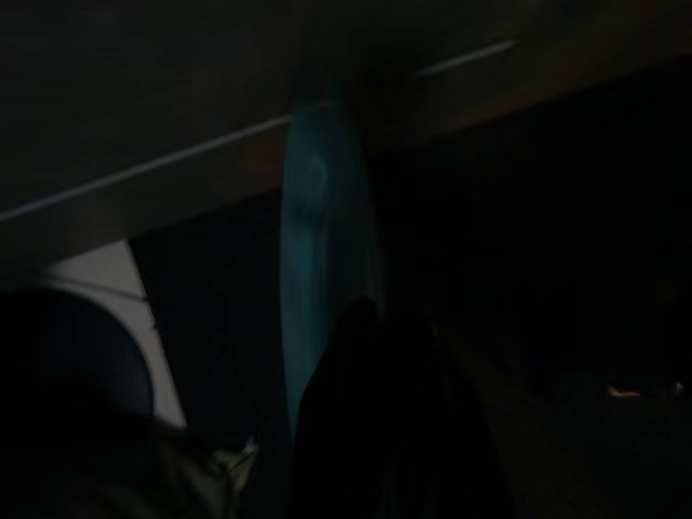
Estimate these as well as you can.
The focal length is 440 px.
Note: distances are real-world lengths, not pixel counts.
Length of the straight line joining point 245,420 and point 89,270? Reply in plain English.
Looks like 33.8 cm.
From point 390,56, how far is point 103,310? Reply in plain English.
Close to 59.6 cm.
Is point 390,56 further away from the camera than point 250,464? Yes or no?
no
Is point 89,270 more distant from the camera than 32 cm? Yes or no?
yes
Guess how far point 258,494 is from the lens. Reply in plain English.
Its depth is about 66.6 cm.
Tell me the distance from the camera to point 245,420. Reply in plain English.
65.7 cm, roughly.
